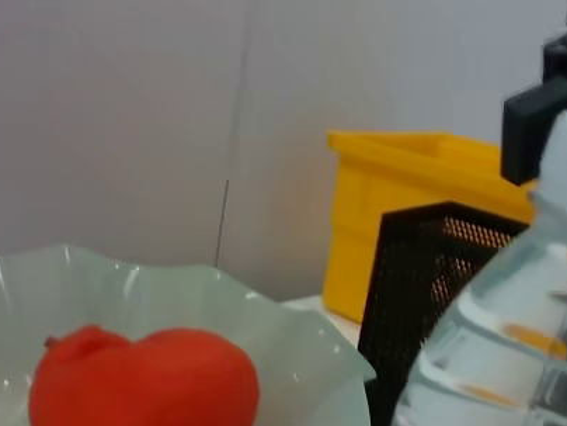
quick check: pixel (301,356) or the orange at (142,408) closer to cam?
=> the orange at (142,408)
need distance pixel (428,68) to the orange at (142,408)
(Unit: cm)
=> 47.3 centimetres
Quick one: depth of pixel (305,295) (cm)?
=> 66.4 centimetres
